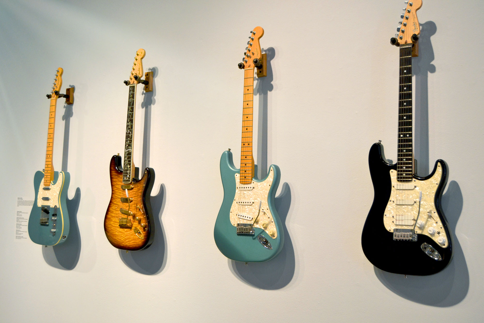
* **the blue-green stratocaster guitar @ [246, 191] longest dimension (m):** 0.92
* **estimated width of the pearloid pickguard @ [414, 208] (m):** 0.25
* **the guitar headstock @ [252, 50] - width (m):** 0.07
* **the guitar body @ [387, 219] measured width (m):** 0.27
